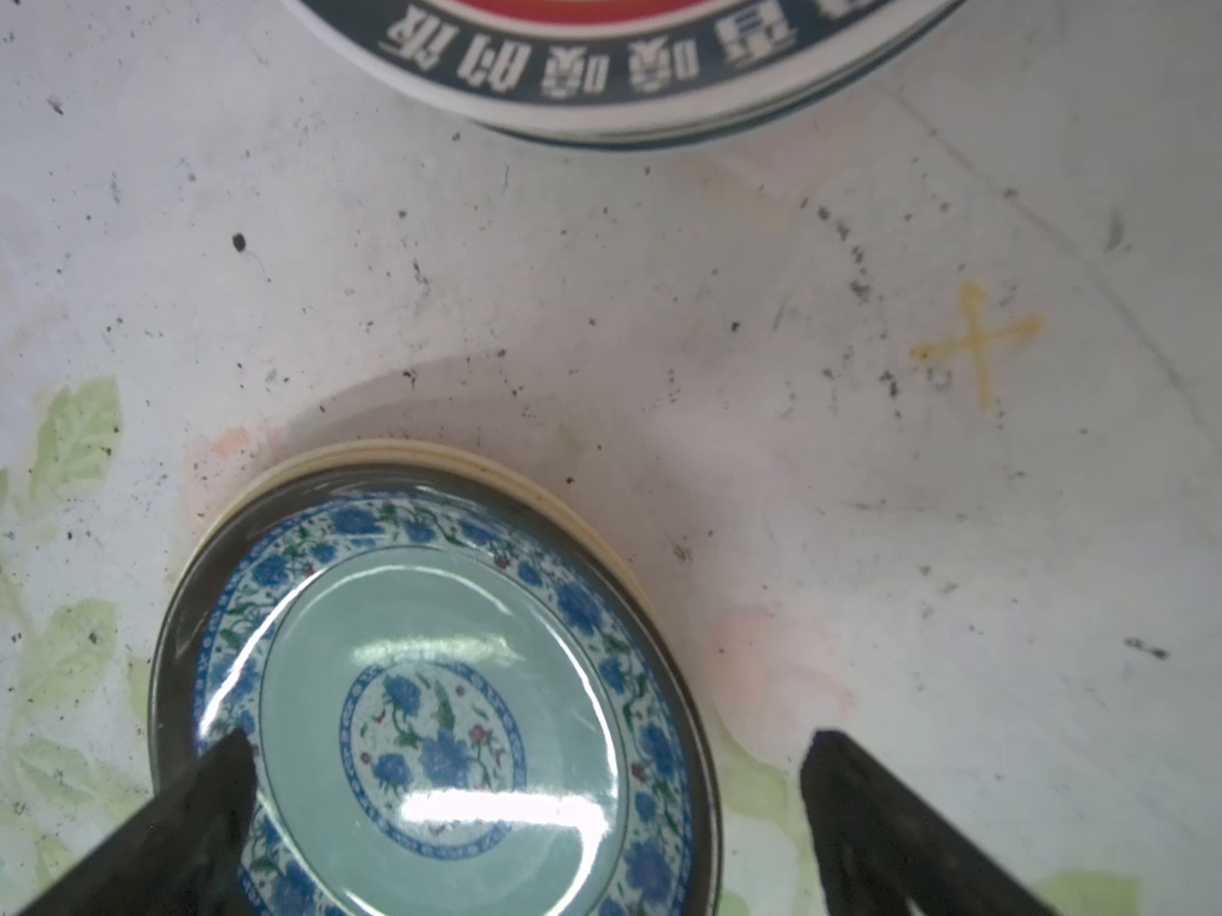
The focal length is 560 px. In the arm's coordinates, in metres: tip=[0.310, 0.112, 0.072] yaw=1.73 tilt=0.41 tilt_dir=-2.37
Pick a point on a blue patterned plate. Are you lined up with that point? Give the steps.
Blue patterned plate: pixel (437, 670)
Going straight down, the gripper lands at: (567, 642)
Error right in the image ≈ -0.034 m
Error up in the image ≈ -0.012 m
Image right, in the arm's axes = (cos(yaw), sin(yaw)) = (cos(1.73), sin(1.73)) = (-0.159, 0.987)
Image up, in the arm's axes = (-sin(yaw), cos(yaw)) = (-0.987, -0.159)
Move = error right * image right + error up * image up = -0.034 * (-0.159, 0.987) + (-0.012) * (-0.987, -0.159) = (0.017, -0.032) m
Goal = tip + move = (0.310, 0.112) + (0.017, -0.032) = (0.327, 0.080) m
Distance to move = sqrt(0.017^2 + (-0.032)^2) = 0.036 m
Lined up (within 0.02 m)? 0.036 >= 0.02, so no
